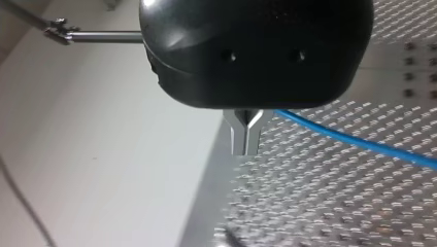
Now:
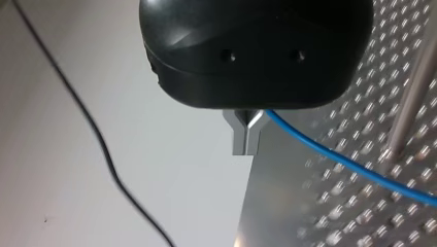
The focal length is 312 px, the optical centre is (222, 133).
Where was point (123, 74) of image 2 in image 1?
[92, 171]
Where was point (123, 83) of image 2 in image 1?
[90, 180]
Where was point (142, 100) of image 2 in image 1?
[101, 198]
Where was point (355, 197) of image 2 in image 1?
out of view
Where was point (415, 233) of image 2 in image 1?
out of view
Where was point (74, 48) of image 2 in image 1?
[61, 140]
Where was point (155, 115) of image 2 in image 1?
[107, 213]
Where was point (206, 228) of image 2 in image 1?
out of view
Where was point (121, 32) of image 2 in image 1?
[97, 130]
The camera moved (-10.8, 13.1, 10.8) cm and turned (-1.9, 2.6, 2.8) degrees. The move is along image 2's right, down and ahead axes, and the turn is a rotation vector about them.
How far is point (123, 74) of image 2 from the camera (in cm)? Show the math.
Same point in image 1: (92, 171)
Lens distortion: small
With the camera's turn undone = (92, 171) rotated by (1.9, -2.6, -2.8) degrees = (77, 168)
Parallax in y = 168 - 74 = 94 px
Pixels from centre = 168 - 133 = 35 px
Depth = (focal length × move down - pixels from centre × move ahead) / parallax = (312 × 13.1 - 35 × 10.8) / 94 = (4087.2 - 378) / 94 = 3709.2 / 94 = 39.5 cm
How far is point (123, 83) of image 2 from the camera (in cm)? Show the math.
Same point in image 1: (90, 180)
Lens distortion: small
With the camera's turn undone = (90, 180) rotated by (1.9, -2.6, -2.8) degrees = (76, 177)
Parallax in y = 177 - 83 = 94 px
Pixels from centre = 177 - 133 = 44 px
Depth = (focal length × move down - pixels from centre × move ahead) / parallax = (312 × 13.1 - 44 × 10.8) / 94 = (4087.2 - 475.2) / 94 = 3612 / 94 = 38.4 cm
